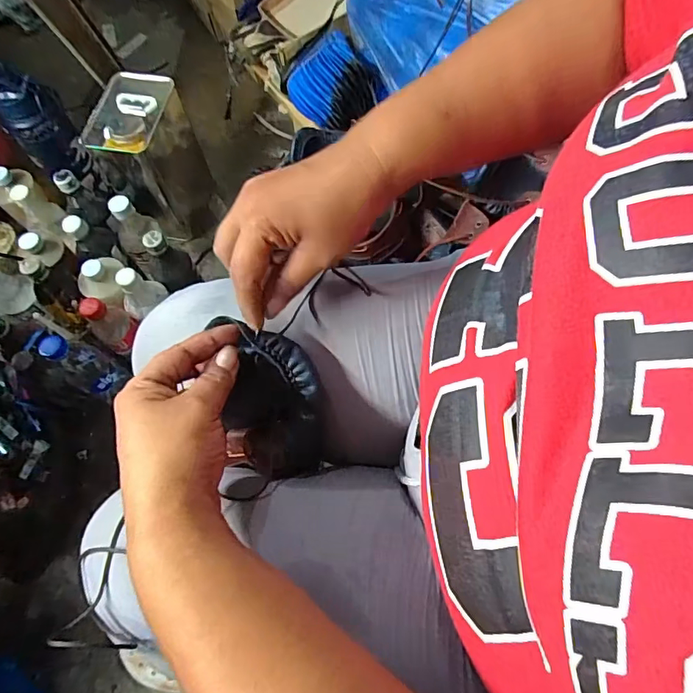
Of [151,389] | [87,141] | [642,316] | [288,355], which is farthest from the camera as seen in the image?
[87,141]

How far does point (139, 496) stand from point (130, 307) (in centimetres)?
54.8

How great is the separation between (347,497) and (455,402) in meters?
0.136

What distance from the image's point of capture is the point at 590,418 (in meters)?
0.158

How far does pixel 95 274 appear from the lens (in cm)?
72.1

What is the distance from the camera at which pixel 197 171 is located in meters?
0.892

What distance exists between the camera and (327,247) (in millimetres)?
286

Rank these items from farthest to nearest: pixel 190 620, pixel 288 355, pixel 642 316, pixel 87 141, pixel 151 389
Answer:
pixel 87 141 → pixel 288 355 → pixel 151 389 → pixel 190 620 → pixel 642 316

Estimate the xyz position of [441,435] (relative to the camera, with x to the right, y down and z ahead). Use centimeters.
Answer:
(4.7, 4.4, 23.8)

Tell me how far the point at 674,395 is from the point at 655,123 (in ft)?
0.298

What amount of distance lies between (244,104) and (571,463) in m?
1.066

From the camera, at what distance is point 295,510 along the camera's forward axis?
0.321 meters

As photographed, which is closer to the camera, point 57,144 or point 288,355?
point 288,355

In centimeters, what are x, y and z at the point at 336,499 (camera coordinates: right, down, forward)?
(-0.7, 10.7, 33.1)

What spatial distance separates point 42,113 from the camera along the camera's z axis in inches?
28.16

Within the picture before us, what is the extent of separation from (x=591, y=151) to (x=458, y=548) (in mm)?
177

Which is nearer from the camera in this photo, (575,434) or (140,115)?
(575,434)

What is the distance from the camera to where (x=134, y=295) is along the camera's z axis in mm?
700

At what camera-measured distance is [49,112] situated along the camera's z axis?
2.362ft

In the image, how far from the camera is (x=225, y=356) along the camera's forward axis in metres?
0.304

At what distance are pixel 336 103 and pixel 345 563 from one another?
0.649 meters

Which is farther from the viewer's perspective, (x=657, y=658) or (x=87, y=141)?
(x=87, y=141)

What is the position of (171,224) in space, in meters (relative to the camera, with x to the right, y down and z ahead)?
(-0.332, -0.232, 0.899)
